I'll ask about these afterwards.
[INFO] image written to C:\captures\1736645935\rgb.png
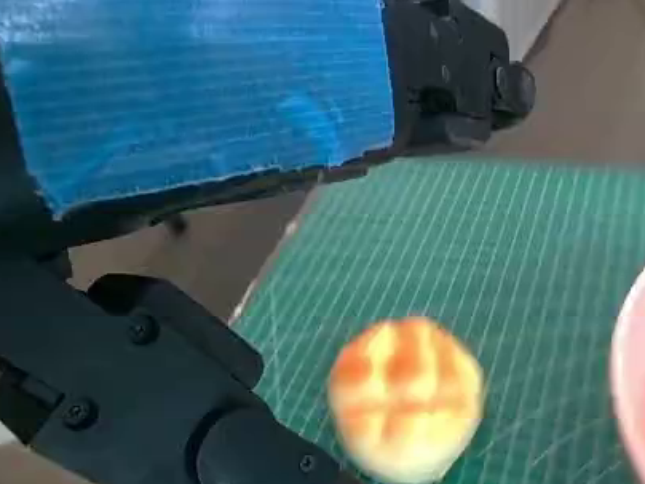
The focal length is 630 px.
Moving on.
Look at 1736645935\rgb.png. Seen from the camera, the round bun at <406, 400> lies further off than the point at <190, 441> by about 192 mm.
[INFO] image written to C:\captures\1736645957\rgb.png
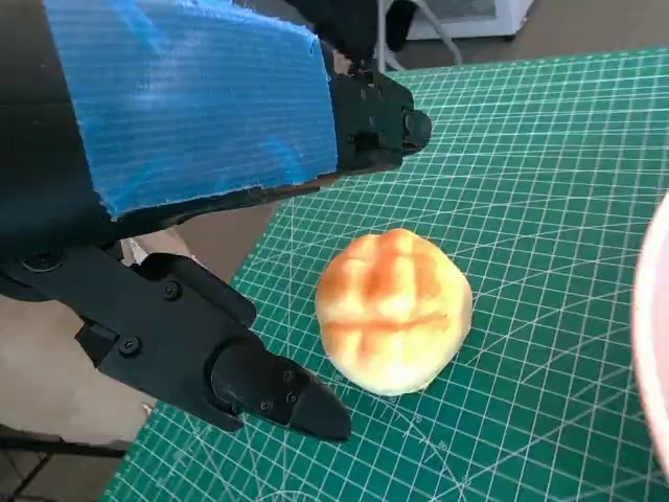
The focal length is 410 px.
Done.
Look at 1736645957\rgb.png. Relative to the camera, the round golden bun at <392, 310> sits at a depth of 180 mm.
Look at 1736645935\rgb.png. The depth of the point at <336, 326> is 382 mm.
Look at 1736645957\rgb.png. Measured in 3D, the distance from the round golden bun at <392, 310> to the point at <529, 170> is 136 mm.
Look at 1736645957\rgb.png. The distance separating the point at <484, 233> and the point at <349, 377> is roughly 114 mm.
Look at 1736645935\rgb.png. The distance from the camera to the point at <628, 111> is 1601 mm.
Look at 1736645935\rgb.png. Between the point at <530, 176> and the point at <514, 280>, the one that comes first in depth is the point at <514, 280>.
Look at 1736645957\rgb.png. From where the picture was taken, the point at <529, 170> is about 246 mm away.
